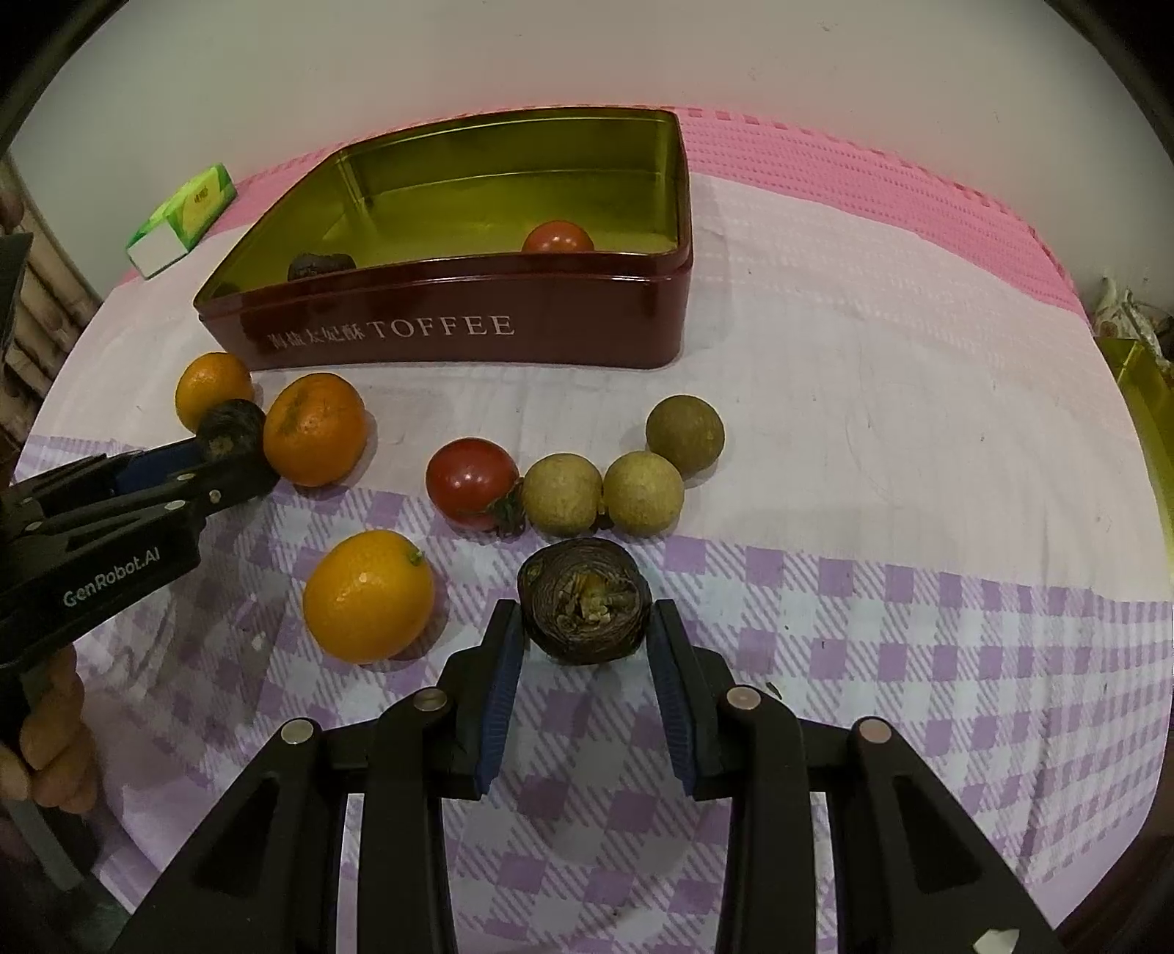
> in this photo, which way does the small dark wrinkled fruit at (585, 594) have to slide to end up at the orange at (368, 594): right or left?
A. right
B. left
B
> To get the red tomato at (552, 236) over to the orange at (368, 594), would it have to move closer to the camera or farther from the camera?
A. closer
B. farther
A
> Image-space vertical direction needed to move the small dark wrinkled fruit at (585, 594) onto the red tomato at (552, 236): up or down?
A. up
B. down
A
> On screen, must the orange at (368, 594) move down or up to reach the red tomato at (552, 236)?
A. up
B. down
A
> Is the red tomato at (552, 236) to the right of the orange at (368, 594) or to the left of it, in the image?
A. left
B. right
B
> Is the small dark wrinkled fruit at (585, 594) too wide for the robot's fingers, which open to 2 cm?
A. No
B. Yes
B
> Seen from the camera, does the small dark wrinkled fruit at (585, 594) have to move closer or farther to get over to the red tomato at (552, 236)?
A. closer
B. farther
B
